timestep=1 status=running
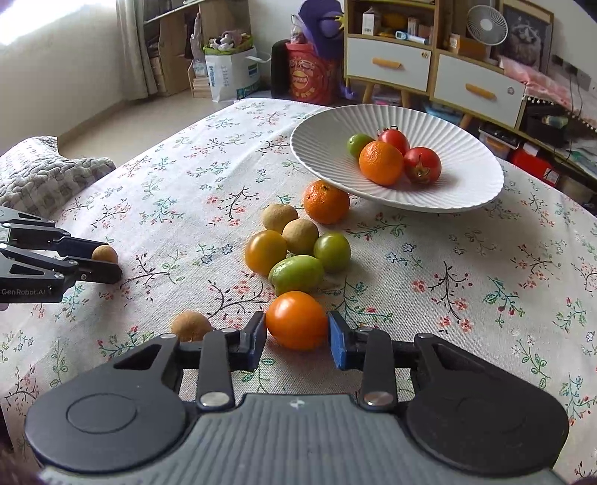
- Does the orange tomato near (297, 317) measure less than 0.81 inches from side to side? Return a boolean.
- False
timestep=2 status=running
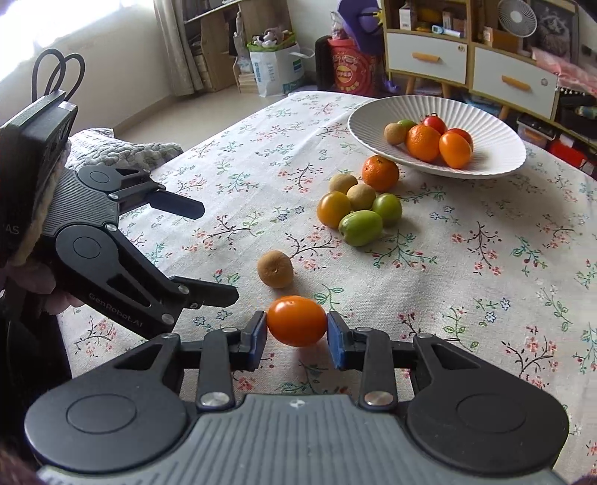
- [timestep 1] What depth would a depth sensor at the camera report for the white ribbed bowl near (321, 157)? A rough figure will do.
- Close to 10 inches.
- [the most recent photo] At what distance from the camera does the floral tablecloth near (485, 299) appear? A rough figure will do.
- Depth: 7 inches.
